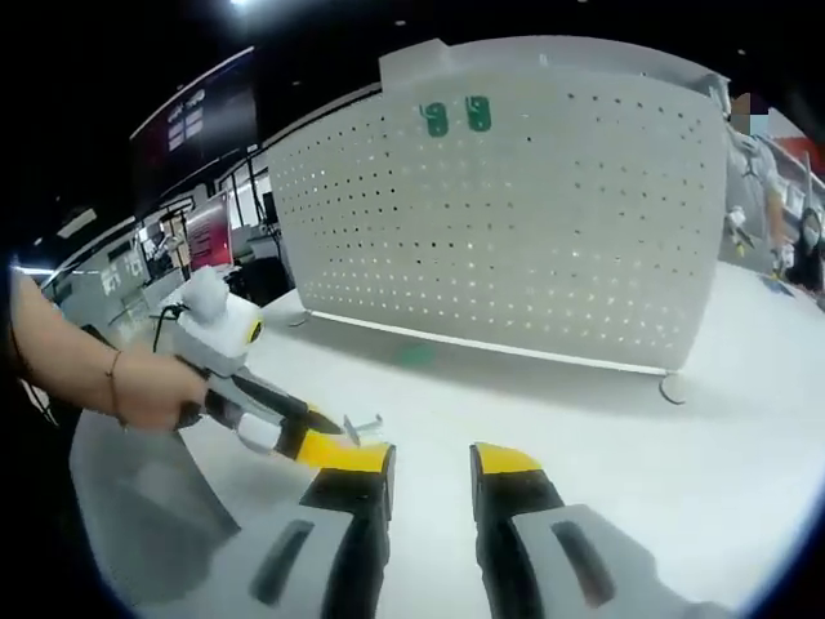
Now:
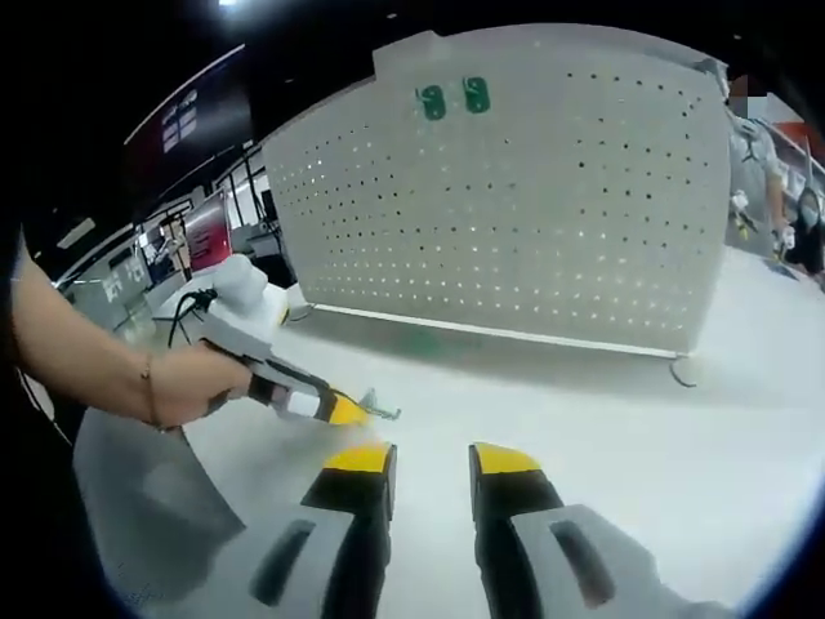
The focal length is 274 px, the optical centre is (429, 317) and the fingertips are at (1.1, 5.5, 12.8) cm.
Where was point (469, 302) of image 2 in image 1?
[464, 316]
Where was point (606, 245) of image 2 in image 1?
[599, 265]
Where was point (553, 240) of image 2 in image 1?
[548, 259]
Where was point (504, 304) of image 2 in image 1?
[497, 320]
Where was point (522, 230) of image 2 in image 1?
[518, 248]
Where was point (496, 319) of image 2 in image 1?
[490, 333]
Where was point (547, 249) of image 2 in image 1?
[541, 268]
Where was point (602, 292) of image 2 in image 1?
[594, 310]
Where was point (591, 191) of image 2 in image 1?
[586, 212]
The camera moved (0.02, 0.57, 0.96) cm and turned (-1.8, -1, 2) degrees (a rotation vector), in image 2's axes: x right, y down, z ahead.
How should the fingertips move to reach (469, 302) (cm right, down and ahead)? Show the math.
Same point in image 1: (464, 316)
Lens distortion: small
Corrected for the turn = (464, 316) rotated by (1.8, 1, -2) degrees = (469, 306)
Parallax in y = 306 − 302 = 4 px, too small to triangulate
Depth ≈ 37.6 cm
Right of the camera = (x − centre x) × depth ÷ focal length = (469 − 429) × 37.6 ÷ 274 = 5.5 cm
Down from the camera = (y − centre y) × depth ÷ focal length = (302 − 317) × 37.6 ÷ 274 = -2.1 cm
Offset = (right, down, depth) − fingertips = (5.5, -2.1, 37.6) − (1.1, 5.5, 12.8) = (4.4, -7.6, 24.8) cm
Between the fingers? no
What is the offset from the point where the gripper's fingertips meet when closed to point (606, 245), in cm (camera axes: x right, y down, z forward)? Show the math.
Same point in image 1: (599, 265)
Lens distortion: too large to triangulate
Depth ≈ 25.0 cm
Right of the camera ≈ 19.7 cm
Down from the camera ≈ -7.9 cm
Offset = (right, down, depth) − fingertips = (19.7, -7.9, 25.0) − (1.1, 5.5, 12.8) = (18.6, -13.4, 12.2) cm
Between the fingers? no
